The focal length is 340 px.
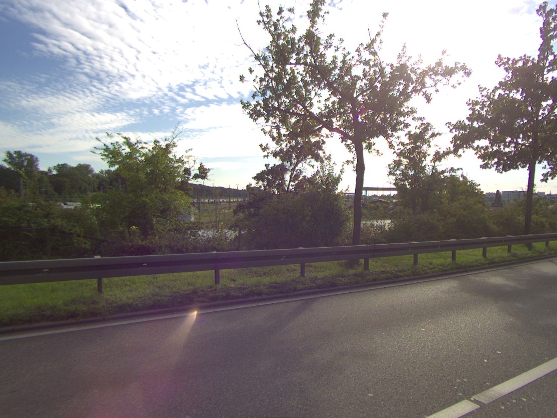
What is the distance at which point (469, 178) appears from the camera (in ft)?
79.2

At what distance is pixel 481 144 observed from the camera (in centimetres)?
1713

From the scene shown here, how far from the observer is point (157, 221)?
11782mm

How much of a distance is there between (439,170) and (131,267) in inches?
773

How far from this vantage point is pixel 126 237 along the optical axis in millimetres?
9837

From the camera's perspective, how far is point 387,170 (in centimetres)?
2201

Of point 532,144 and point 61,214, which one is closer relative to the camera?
point 61,214

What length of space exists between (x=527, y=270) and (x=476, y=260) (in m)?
1.30

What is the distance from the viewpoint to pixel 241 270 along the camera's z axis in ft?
25.5

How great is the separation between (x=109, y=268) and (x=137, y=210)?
28.3 ft

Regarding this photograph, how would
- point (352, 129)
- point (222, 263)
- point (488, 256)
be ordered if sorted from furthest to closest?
point (488, 256), point (352, 129), point (222, 263)

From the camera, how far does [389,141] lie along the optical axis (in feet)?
31.1

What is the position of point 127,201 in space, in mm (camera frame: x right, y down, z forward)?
(-4937, -249, 11209)

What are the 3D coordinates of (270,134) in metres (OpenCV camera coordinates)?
(-0.24, -2.25, 10.79)

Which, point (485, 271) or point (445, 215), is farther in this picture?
point (445, 215)

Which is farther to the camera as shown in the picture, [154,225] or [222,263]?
[154,225]

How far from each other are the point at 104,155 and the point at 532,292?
39.1 feet

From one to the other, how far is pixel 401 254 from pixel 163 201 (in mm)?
7594

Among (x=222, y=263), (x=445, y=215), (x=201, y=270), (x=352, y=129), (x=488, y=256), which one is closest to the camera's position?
(x=222, y=263)

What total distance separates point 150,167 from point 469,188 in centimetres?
2161

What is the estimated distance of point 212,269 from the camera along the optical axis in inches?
254

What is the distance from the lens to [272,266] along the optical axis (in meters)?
8.25

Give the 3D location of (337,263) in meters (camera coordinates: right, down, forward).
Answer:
(1.54, 1.37, 9.00)
